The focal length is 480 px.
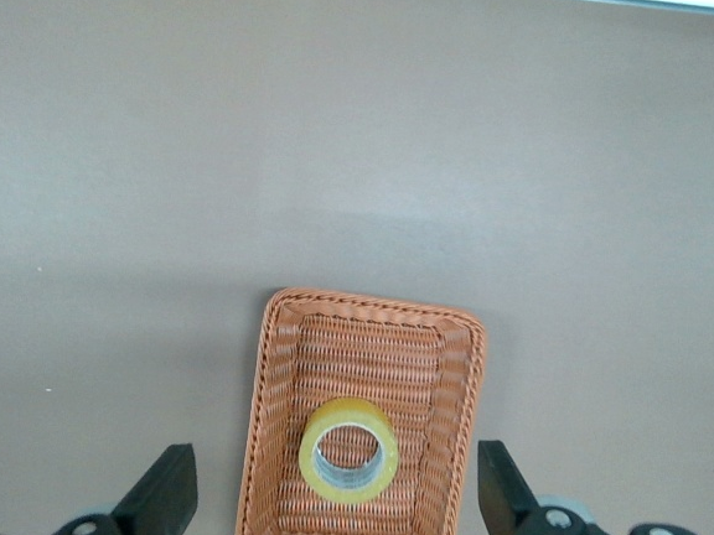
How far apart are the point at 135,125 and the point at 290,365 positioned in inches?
13.15

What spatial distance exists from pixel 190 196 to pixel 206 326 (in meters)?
0.15

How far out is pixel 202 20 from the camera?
0.56 metres

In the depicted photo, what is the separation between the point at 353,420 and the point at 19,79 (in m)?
0.55

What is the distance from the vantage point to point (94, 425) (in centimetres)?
58.2

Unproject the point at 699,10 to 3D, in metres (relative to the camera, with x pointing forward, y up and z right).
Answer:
(0.560, 0.306, 0.407)

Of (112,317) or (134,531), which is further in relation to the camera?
(112,317)

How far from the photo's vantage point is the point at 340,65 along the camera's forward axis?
0.56 meters

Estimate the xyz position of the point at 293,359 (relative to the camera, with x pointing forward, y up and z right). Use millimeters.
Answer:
(574, -110, -76)

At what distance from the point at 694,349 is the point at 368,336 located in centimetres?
40.9

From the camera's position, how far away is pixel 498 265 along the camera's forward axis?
1.890 ft

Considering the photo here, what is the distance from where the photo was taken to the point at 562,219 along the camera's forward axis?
57.3 cm

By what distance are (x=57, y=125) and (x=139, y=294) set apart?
216mm

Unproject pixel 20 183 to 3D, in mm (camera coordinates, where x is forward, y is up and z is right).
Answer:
(566, 98, -393)

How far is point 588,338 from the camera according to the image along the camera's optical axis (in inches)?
22.90

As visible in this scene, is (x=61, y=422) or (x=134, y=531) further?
(x=61, y=422)

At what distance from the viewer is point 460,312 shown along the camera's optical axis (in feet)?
1.71

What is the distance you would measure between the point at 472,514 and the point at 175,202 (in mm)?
531

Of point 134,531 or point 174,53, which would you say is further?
point 174,53

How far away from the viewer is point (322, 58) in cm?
56.1

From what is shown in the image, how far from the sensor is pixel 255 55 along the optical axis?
0.56 meters
